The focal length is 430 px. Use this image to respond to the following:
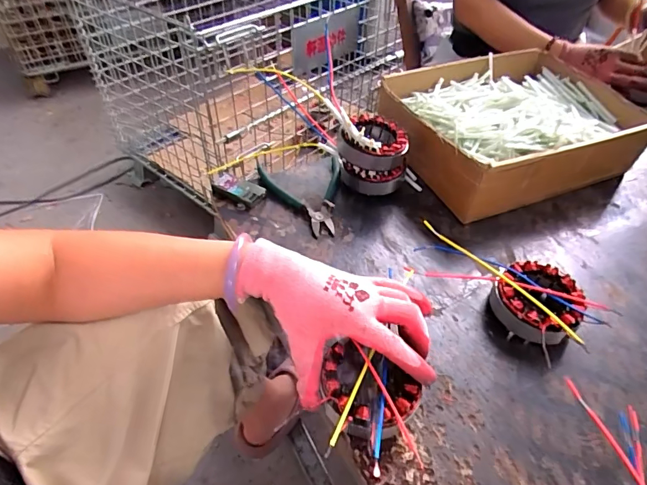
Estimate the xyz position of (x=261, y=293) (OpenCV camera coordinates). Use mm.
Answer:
(-53, 43, 365)

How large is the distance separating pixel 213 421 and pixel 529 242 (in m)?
0.439

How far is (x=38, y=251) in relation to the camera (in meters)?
0.355

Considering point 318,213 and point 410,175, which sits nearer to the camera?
point 318,213

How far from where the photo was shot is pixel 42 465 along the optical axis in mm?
361

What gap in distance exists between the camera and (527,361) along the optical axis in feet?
1.377

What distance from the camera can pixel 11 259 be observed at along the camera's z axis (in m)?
0.346

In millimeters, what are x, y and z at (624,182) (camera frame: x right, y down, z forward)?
(441, -87, 630)

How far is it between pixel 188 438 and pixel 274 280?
0.863 ft

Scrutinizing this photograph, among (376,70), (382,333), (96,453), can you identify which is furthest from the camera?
(376,70)

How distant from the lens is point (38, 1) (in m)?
1.728

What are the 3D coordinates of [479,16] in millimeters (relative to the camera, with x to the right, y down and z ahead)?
(324, -467, 890)

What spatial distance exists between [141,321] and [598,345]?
44.8 cm

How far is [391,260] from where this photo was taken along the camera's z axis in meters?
0.503

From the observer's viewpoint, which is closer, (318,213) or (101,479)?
(101,479)

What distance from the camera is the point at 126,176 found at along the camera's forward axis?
1.515 m

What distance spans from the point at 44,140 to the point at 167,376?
1.668 m

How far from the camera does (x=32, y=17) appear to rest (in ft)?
5.595

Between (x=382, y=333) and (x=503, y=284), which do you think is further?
(x=503, y=284)

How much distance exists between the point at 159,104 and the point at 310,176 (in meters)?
0.793

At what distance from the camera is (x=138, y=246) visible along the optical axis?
1.239ft

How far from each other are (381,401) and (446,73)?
50.9 cm

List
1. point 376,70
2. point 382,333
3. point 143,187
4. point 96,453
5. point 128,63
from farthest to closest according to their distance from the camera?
point 143,187 > point 376,70 > point 128,63 > point 96,453 > point 382,333
